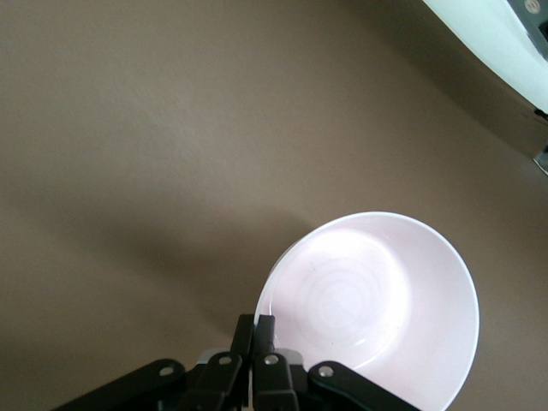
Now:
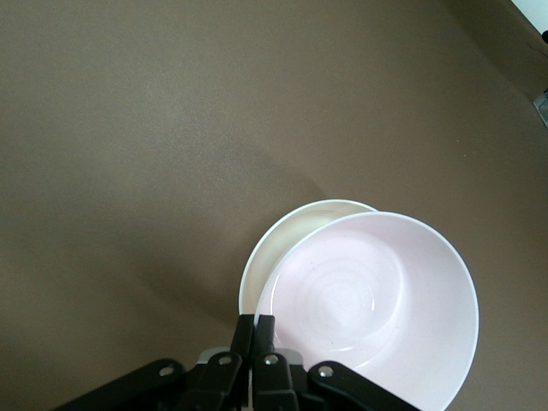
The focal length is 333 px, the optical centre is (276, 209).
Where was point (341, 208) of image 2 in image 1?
hidden
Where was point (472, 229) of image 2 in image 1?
[497, 270]
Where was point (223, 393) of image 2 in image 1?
on the gripper
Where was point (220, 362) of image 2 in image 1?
on the gripper
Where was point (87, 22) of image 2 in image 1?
[207, 205]
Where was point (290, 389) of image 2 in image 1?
on the gripper
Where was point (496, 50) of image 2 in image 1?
[499, 129]
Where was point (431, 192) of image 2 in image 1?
[463, 251]
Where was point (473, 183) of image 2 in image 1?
[493, 236]
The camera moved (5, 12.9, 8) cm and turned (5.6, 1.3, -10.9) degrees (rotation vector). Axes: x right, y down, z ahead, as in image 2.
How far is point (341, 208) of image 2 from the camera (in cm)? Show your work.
Same point in image 1: hidden, so can't triangulate
Depth: about 24.4 cm
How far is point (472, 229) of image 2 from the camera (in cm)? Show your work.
Same point in image 1: (497, 270)
Lens distortion: small
Without the rotation = (497, 270) rotated by (-5.6, -1.3, 10.9) degrees = (474, 344)
Shift in y = 344 - 229 = 115 px
Pixels from centre = 344 - 209 = 135 px
Depth = (focal length * move down - pixels from centre * move ahead) / shift = (333 * 12.9 - 135 * 8) / 115 = (4295.7 - 1080) / 115 = 3215.7 / 115 = 28.0 cm
